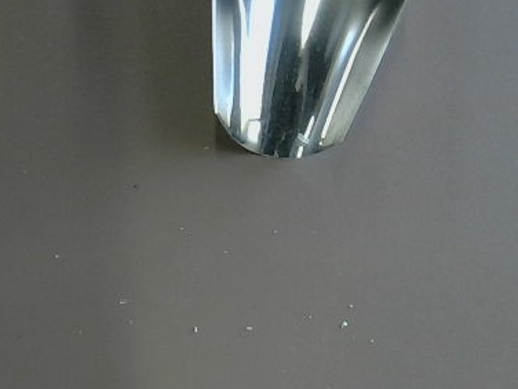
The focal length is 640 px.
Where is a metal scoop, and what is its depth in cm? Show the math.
Position in the image: (302, 29)
Opposite edges: (214, 60), (379, 60)
Apparent size = 379 - 214 = 165 px
Physical size ~ 8.1 cm
Distance = focal length * physical size / apparent size = 640 * 8.1 / 165 = 31.4 cm
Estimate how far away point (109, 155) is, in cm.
34.0
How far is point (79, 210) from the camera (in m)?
0.34
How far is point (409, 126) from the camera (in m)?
0.34
